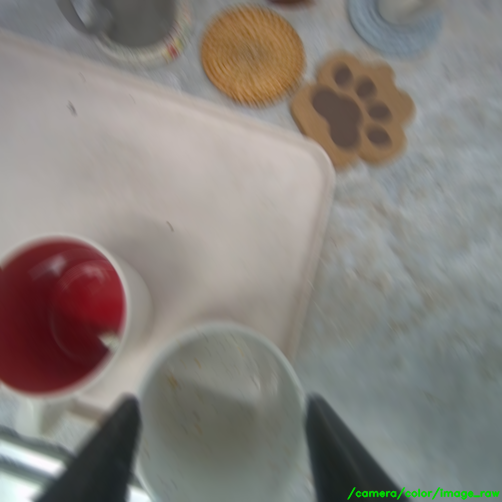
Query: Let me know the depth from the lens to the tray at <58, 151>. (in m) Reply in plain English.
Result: 0.257 m or so.
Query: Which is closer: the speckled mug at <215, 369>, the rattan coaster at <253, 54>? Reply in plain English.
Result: The speckled mug.
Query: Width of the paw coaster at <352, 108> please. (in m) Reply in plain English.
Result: Approximately 0.113 m.
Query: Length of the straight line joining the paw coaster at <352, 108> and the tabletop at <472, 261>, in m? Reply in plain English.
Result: ~0.180 m
